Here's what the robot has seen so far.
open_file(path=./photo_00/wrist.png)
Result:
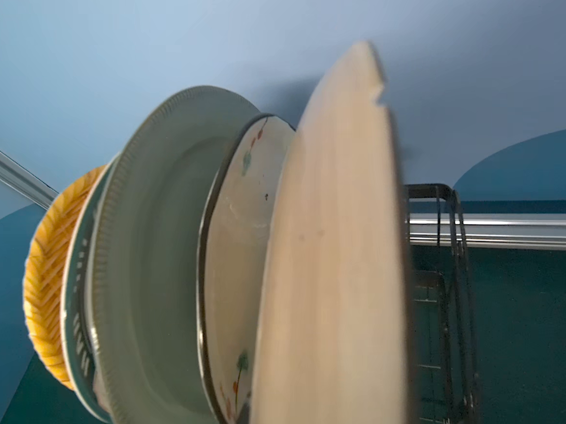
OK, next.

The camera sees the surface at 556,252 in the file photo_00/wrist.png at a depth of 43.0 centimetres.
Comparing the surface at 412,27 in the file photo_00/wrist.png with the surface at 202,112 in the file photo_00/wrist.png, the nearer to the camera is the surface at 202,112 in the file photo_00/wrist.png.
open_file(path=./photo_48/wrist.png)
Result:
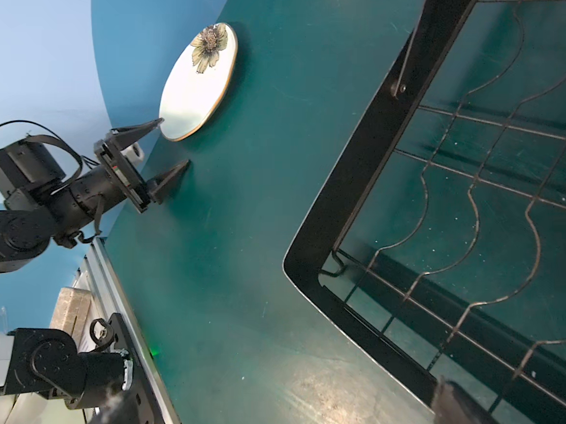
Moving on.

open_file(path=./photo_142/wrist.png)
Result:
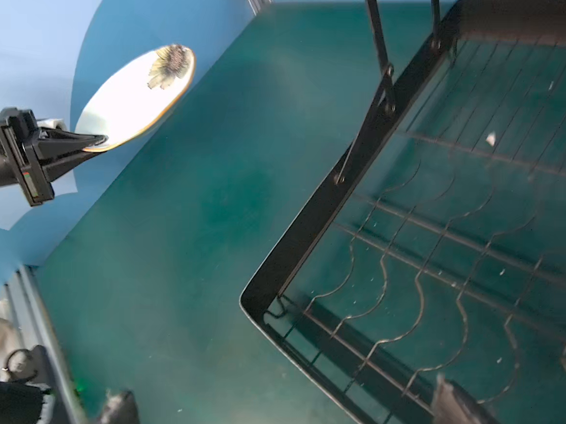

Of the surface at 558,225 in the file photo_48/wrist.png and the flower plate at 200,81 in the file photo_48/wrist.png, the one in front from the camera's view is the surface at 558,225 in the file photo_48/wrist.png.
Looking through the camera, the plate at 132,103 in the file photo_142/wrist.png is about 46.3 centimetres away.
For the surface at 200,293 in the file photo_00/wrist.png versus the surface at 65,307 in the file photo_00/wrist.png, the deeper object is the surface at 65,307 in the file photo_00/wrist.png.
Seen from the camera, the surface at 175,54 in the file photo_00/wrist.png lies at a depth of 34.7 centimetres.
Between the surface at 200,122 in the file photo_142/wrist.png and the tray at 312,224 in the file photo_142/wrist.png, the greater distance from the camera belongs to the surface at 200,122 in the file photo_142/wrist.png.
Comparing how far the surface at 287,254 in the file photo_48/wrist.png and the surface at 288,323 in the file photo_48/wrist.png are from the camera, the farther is the surface at 288,323 in the file photo_48/wrist.png.
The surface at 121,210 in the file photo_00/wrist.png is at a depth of 13.6 centimetres.
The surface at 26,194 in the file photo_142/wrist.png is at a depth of 37.5 centimetres.
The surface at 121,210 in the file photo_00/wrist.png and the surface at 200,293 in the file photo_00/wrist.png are 4.7 centimetres apart.
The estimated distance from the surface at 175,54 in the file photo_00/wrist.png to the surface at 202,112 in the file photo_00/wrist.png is 19.9 centimetres.
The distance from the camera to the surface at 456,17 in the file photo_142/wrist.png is 37.7 centimetres.
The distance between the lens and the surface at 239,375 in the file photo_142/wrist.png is 33.7 centimetres.
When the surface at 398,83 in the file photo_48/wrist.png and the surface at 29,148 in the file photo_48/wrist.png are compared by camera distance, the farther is the surface at 29,148 in the file photo_48/wrist.png.
